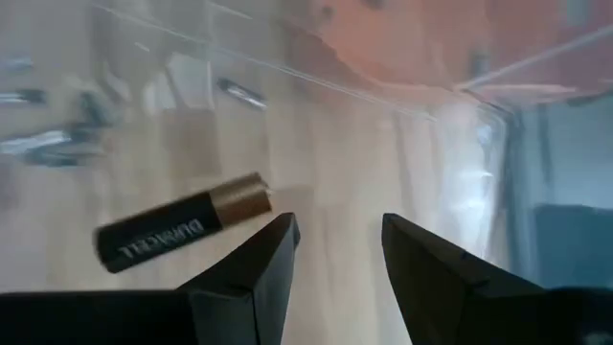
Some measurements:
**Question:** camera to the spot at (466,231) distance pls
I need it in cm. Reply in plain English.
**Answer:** The depth of the spot at (466,231) is 35.4 cm.

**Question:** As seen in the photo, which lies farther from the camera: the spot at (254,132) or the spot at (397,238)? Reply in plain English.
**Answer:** Of the spot at (254,132) and the spot at (397,238), the camera is farther from the spot at (254,132).

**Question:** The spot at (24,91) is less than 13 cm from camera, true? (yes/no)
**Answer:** No.

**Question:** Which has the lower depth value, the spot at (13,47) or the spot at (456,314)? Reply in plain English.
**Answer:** Between the spot at (13,47) and the spot at (456,314), the lens is nearest to the spot at (456,314).

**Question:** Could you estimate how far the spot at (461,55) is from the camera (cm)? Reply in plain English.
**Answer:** The estimated depth of the spot at (461,55) from the camera is 35.2 cm.

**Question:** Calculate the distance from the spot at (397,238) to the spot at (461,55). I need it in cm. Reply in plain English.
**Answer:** The distance of the spot at (397,238) from the spot at (461,55) is about 33.7 cm.

